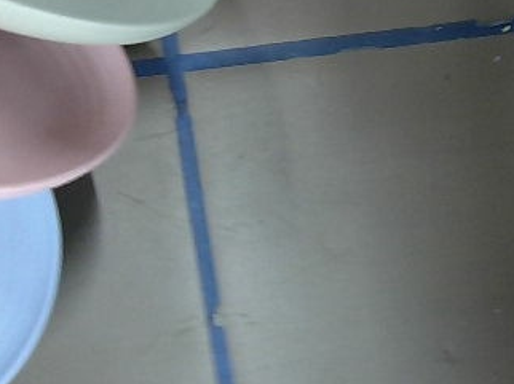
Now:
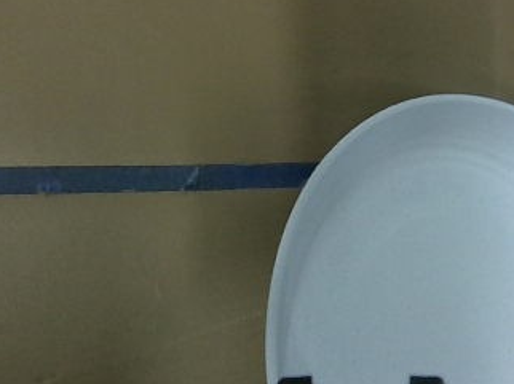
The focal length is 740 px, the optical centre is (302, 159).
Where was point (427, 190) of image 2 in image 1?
out of view
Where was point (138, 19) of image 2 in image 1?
out of view
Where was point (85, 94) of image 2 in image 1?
out of view
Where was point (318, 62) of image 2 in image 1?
out of view
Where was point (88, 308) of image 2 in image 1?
out of view
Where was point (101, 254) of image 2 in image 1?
out of view
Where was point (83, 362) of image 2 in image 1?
out of view
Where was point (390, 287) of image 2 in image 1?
out of view
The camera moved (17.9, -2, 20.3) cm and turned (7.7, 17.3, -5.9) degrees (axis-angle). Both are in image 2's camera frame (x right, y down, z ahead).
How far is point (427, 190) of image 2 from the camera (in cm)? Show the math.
Match in image 1: out of view, so can't triangulate
Estimated depth: about 30.8 cm
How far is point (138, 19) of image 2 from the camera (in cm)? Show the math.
Match in image 1: out of view, so can't triangulate
Estimated depth: about 28.1 cm
